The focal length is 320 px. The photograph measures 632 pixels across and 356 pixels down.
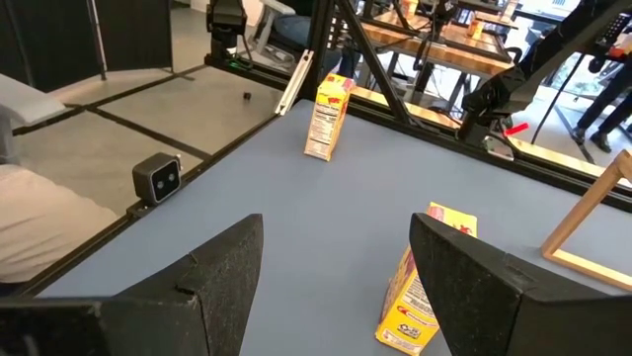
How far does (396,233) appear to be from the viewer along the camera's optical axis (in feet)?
1.413

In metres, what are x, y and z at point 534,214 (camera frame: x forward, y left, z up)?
(0.526, -0.367, -0.066)

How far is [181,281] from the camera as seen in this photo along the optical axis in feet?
0.202

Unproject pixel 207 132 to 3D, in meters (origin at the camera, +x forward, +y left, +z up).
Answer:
(2.150, 0.720, 0.287)

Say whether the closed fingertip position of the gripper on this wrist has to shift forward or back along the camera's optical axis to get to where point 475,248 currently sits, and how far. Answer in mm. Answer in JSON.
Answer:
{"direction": "back", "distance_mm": 31}

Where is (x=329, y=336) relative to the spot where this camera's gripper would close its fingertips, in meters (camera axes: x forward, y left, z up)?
(0.193, -0.004, -0.136)

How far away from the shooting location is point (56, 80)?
2.210m

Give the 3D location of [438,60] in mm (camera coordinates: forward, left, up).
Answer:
(1512, -594, 542)

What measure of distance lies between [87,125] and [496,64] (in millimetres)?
2316

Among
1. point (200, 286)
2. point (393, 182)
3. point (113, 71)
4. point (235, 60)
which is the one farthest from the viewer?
point (113, 71)

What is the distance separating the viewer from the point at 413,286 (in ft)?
0.828

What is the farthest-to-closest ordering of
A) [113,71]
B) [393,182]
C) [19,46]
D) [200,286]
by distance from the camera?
[113,71]
[19,46]
[393,182]
[200,286]

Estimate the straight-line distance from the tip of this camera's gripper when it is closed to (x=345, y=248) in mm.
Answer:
295

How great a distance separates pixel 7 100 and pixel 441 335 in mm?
941

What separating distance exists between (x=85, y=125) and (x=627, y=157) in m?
2.420

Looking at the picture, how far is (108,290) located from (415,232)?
0.313m

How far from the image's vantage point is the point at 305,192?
46.7cm

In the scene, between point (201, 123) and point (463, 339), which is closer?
point (463, 339)

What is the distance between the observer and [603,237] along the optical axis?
50.5 centimetres

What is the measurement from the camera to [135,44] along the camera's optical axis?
260.3 centimetres

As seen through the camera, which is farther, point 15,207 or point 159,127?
point 159,127

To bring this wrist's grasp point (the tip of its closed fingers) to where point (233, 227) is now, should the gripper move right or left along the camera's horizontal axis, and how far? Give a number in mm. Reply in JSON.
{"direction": "left", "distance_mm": 34}

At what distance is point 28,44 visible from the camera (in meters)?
1.974

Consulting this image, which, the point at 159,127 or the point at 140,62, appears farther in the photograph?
the point at 140,62

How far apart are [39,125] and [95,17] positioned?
932 millimetres

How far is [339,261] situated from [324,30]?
0.476 meters

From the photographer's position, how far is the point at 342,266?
0.371 m
